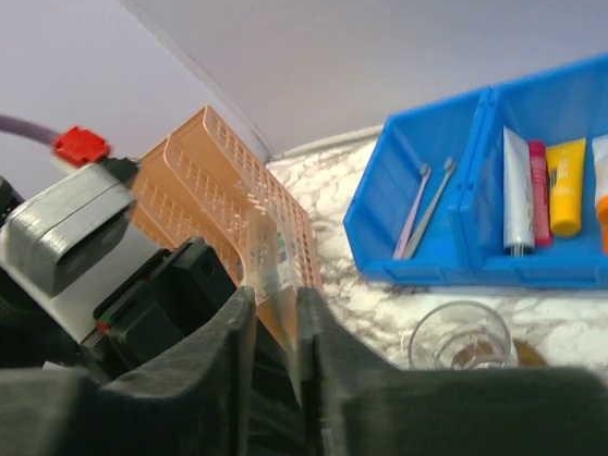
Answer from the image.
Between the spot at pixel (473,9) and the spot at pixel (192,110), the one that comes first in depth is the spot at pixel (473,9).
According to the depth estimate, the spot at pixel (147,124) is 887 mm from the camera.
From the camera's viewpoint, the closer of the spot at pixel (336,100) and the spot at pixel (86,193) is the spot at pixel (86,193).
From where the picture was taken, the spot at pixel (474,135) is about 501 mm away.
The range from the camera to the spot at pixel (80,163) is 166 mm.
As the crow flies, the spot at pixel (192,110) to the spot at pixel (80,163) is 844 mm.
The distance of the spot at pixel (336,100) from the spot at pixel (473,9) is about 314 mm.
